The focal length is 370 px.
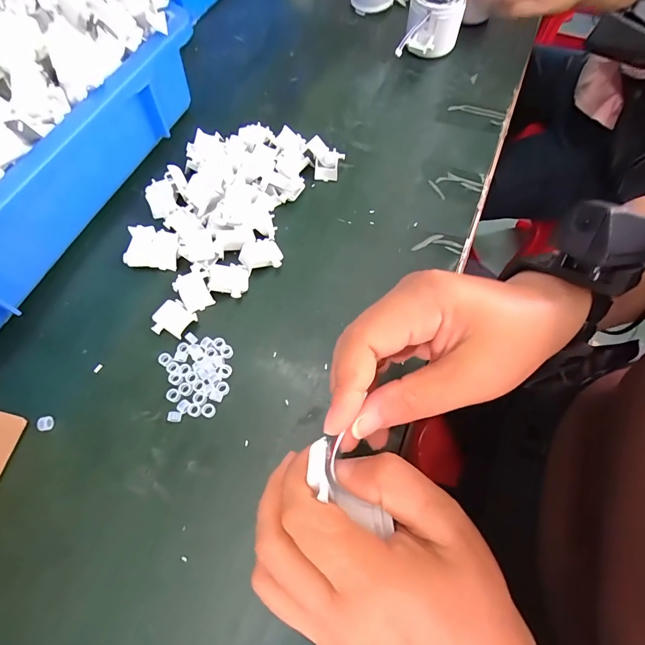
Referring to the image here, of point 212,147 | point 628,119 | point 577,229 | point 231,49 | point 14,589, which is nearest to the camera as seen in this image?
point 577,229

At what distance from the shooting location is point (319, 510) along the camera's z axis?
0.529 ft

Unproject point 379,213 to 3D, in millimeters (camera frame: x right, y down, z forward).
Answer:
(51, -99, 338)

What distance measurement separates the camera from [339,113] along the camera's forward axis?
39.1cm

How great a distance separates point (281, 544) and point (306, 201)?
0.271m

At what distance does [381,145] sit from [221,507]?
34.6 centimetres

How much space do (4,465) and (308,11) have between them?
58.8 cm

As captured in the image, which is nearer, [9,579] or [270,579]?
[270,579]

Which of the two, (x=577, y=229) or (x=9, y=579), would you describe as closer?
(x=577, y=229)

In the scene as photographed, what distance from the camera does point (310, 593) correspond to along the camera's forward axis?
15.6cm

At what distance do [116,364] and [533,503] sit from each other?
35.3 centimetres

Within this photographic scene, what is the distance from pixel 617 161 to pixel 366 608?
0.752 meters

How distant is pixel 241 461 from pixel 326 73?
1.349ft

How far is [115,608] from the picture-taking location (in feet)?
0.702

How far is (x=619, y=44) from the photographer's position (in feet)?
1.254

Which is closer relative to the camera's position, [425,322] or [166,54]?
[425,322]

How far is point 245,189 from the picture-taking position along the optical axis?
32.9cm

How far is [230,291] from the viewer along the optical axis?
0.972ft

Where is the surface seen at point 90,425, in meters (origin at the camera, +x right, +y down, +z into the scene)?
(-0.162, 0.072, 0.261)

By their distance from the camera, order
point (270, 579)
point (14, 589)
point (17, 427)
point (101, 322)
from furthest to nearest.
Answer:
point (101, 322)
point (17, 427)
point (14, 589)
point (270, 579)

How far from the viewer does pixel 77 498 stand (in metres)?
0.242

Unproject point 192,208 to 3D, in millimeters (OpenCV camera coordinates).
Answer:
(-113, -99, 325)

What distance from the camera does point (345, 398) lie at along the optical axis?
6.52 inches
